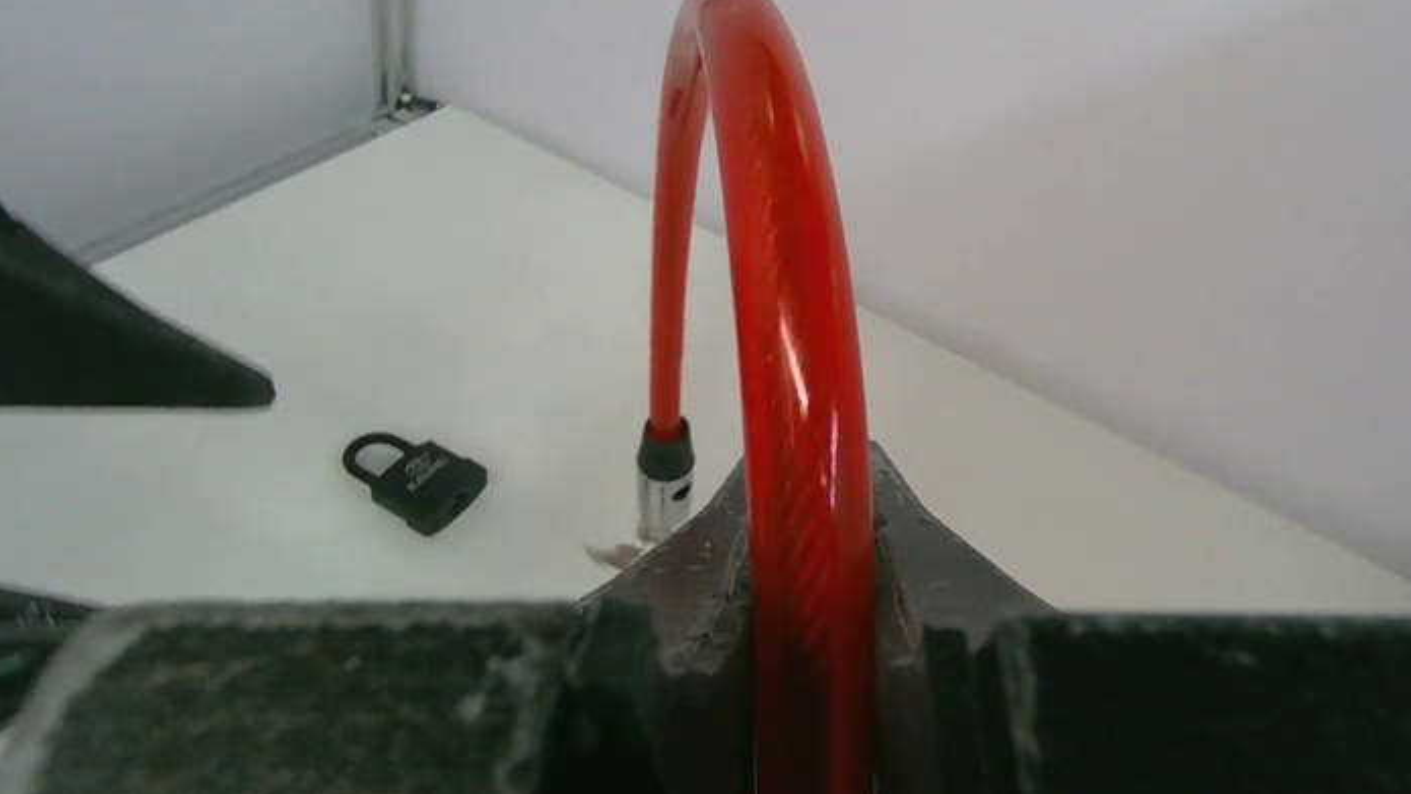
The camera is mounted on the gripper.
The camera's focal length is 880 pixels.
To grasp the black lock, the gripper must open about 5.0 cm.
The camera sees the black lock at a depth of 55.4 cm.
